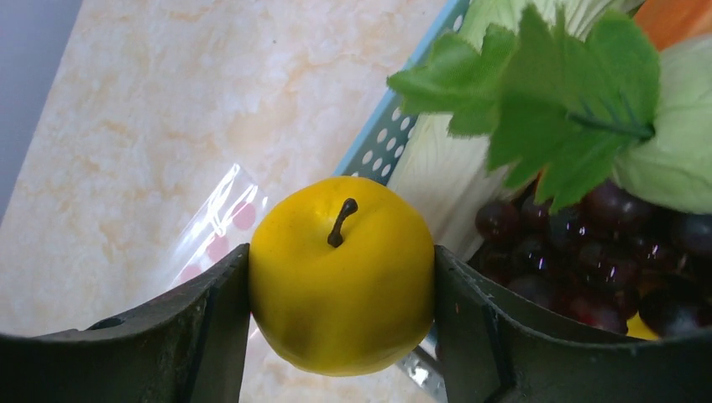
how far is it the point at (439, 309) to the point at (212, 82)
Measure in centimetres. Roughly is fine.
33 centimetres or so.
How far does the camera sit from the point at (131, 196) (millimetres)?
Its depth is about 385 millimetres.
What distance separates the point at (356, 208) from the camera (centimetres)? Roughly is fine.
Depth: 13 centimetres.
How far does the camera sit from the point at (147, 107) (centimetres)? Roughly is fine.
That's 39 centimetres.
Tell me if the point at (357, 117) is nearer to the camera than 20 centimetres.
No
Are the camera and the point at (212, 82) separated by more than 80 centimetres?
No
